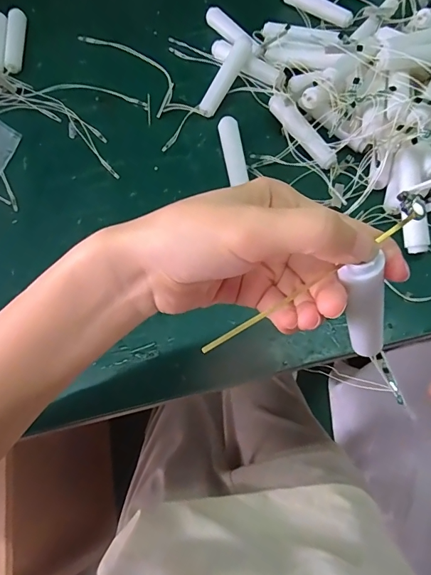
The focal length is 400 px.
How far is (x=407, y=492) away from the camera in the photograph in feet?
2.304

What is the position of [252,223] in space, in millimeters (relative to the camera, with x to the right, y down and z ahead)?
(14, -25, 158)

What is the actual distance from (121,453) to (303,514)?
576 mm

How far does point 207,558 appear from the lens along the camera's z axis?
1.305 feet

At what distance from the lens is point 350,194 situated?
36.8cm

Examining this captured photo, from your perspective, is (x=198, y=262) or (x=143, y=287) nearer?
(x=198, y=262)

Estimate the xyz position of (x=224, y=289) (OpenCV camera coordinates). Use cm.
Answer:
(0.5, 0.1, 21.2)

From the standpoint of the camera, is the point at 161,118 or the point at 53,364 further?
the point at 161,118

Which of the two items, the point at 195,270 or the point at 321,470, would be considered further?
the point at 321,470

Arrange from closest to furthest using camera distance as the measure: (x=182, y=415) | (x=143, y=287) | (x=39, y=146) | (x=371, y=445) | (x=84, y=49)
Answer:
(x=143, y=287) → (x=39, y=146) → (x=84, y=49) → (x=182, y=415) → (x=371, y=445)

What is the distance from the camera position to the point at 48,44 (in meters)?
0.472

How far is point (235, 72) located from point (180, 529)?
493 millimetres

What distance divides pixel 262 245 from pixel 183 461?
0.497 meters

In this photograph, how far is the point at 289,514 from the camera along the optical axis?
0.471m

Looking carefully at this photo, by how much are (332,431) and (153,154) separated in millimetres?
897

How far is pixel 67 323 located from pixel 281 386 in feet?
1.296

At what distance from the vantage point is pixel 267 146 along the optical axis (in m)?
0.403

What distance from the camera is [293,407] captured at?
0.538 metres

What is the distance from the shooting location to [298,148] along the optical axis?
381 mm

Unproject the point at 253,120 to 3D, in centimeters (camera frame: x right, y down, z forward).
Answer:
(3.9, -17.0, 41.0)

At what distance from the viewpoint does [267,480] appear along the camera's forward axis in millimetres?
522

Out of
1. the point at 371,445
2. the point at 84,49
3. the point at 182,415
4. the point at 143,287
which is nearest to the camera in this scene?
the point at 143,287

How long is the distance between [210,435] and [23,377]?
47.3 centimetres
